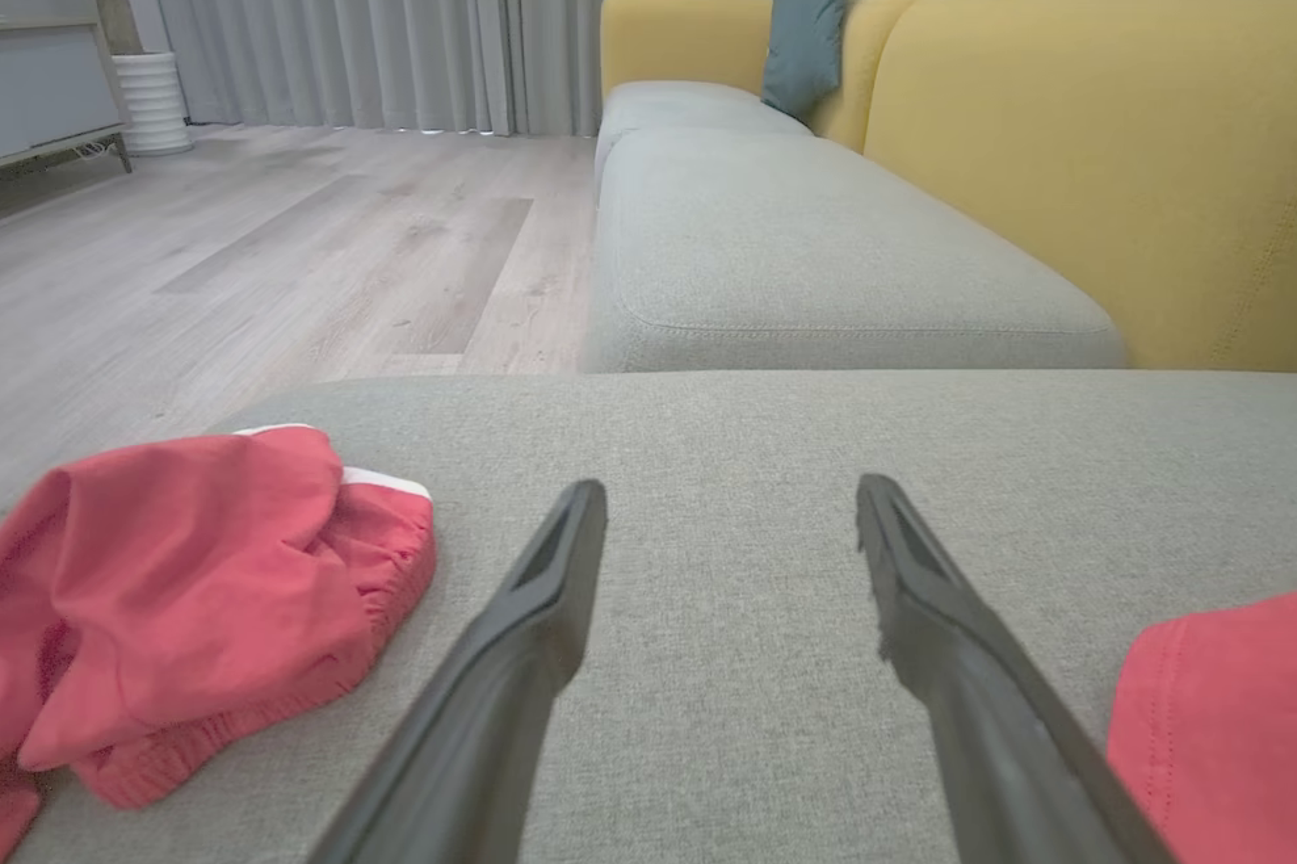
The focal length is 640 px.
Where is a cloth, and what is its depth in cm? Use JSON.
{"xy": [181, 599], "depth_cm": 17.6}
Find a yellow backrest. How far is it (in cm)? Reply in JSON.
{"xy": [1255, 142], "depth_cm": 57.3}
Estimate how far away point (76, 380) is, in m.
1.06
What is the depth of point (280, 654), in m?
0.18
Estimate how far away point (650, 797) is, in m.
0.19
